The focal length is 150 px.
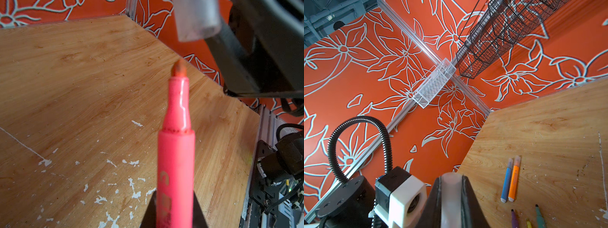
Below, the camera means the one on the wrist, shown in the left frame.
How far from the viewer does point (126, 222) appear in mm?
242

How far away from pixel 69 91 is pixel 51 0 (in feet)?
1.083

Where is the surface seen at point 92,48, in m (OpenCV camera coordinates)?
(-0.178, -0.191, 0.481)

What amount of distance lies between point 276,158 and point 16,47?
67.7 cm

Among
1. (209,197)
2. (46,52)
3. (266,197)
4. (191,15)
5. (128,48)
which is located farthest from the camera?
(128,48)

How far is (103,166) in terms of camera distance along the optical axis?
284mm

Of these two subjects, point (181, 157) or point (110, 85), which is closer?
point (181, 157)

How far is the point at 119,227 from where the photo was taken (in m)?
0.237

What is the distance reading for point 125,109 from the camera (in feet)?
1.230

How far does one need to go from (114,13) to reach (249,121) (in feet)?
2.325

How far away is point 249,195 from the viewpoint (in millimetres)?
317

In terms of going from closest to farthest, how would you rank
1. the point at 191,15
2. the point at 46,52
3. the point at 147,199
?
the point at 191,15 < the point at 147,199 < the point at 46,52

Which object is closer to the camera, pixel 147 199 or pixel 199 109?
pixel 147 199

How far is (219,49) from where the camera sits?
0.068m

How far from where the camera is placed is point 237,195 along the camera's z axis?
0.311 metres

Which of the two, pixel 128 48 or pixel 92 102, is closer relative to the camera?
pixel 92 102

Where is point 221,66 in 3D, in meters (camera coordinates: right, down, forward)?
(0.039, -0.025, 0.078)

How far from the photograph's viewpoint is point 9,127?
28.9 centimetres

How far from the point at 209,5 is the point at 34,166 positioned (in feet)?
1.045

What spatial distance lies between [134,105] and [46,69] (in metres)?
0.217

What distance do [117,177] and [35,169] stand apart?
0.417 feet

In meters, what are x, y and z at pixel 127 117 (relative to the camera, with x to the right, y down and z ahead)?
(-0.055, 0.007, 0.362)

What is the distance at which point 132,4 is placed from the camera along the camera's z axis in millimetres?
711
